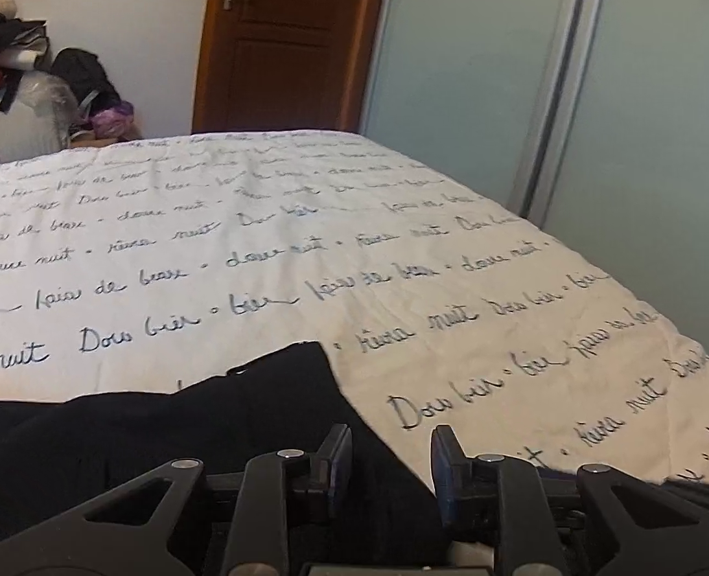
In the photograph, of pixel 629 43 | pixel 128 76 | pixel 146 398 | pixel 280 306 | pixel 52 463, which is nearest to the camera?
pixel 52 463

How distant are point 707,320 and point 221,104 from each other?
2230 millimetres

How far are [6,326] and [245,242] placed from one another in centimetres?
19.8

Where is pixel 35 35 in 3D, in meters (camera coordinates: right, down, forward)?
(-1.386, -1.095, 1.516)

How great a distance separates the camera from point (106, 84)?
179.5 cm

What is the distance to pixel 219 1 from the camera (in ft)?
6.405

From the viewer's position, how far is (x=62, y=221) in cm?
38.6

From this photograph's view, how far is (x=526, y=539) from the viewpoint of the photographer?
0.213 feet

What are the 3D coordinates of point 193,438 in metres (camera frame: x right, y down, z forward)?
(-0.066, 0.060, 0.182)

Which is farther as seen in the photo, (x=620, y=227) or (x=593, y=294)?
(x=620, y=227)

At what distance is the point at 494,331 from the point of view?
0.313m

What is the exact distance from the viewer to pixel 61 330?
0.850 feet

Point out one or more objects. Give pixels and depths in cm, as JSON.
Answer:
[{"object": "door", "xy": [280, 11], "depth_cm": 211.0}, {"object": "bed", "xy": [468, 277], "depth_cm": 38.0}]

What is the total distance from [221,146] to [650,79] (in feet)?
2.215

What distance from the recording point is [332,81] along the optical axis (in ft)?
7.933

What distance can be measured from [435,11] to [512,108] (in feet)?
1.376

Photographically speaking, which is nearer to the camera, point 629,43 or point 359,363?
point 359,363

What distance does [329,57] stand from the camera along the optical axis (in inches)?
92.19
